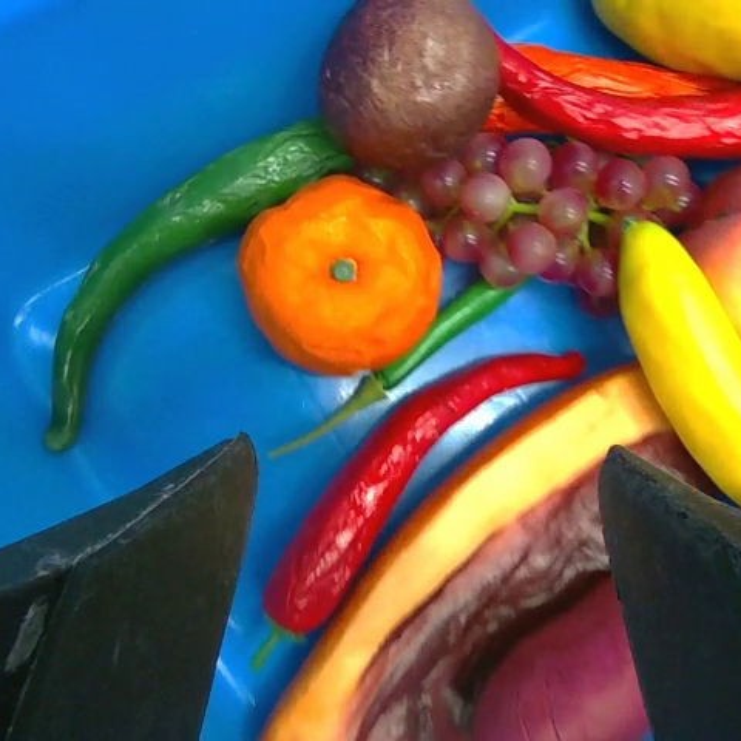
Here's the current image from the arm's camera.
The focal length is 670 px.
I need to center on the red chilli at pixel [323, 556]. Shift left or right?
Answer: Hmm, left.
How far in the gripper's pointing direction does the red chilli at pixel [323, 556] lie beyond the fingertips?
Answer: 2.3 cm ahead.
Along the tool's pointing axis, how far past the tip is the green pepper at pixel [483, 297]?
Answer: Around 11.5 cm forward.
aligned with the green pepper at pixel [483, 297] within 3 cm? Reply YES or NO.
Answer: NO
